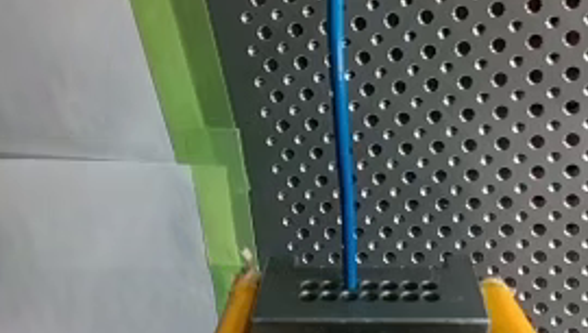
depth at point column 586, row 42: 35.7 cm
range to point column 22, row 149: 51.7 cm
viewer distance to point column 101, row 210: 51.5 cm
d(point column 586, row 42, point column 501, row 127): 6.7 cm
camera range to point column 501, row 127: 39.0 cm
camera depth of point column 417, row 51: 38.9 cm
